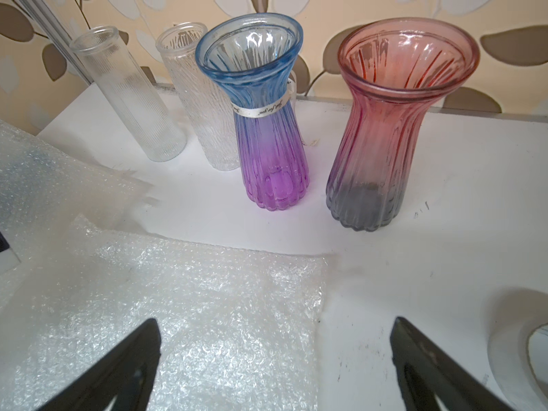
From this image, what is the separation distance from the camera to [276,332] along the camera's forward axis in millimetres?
283

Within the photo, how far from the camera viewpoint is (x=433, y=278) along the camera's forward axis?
0.292m

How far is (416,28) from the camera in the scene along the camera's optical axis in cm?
19.7

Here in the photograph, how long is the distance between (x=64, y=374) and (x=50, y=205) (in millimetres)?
287

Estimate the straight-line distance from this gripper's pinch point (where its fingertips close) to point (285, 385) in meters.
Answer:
0.212

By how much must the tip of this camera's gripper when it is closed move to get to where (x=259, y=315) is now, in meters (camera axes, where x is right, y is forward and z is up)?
(-0.018, 0.199, -0.082)

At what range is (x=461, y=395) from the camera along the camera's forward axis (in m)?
0.063

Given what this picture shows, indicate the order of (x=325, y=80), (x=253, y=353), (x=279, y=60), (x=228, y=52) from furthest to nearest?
1. (x=325, y=80)
2. (x=253, y=353)
3. (x=228, y=52)
4. (x=279, y=60)

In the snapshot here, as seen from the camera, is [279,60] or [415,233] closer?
[279,60]

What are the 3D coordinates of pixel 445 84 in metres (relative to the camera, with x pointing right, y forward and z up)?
(0.118, 0.159, 0.078)

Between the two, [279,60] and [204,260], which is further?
[204,260]

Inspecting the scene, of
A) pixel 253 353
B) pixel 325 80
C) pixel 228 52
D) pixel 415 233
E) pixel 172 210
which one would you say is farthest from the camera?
pixel 325 80

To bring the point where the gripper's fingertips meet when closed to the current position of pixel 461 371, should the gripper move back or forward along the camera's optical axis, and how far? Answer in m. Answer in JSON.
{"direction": "back", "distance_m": 0.026}

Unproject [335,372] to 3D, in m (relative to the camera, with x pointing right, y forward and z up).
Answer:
(0.068, 0.258, -0.172)

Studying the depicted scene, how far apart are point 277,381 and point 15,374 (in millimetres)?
340

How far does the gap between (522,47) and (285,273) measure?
47.2cm

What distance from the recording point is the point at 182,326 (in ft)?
0.983

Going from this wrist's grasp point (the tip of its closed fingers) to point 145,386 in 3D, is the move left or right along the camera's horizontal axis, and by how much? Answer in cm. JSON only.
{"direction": "left", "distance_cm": 4.7}

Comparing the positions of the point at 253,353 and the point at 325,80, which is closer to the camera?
the point at 253,353

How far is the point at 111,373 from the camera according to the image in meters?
0.069

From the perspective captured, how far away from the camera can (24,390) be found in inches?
11.19

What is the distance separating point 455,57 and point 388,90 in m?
0.067

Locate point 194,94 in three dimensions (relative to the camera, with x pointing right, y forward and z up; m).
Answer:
(-0.108, 0.310, 0.141)

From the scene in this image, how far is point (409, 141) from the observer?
0.737ft

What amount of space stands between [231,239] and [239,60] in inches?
8.82

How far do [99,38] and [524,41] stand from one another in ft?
2.029

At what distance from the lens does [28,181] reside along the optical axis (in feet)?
1.428
